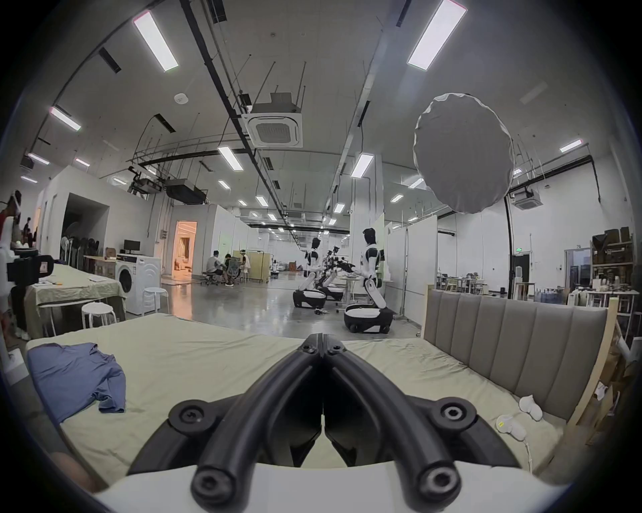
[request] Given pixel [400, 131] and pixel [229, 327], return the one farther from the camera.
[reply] Pixel [400, 131].
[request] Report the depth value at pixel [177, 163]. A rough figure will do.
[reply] 6.0 metres.
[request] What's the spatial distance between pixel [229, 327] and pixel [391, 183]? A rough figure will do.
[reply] 8.5 metres.
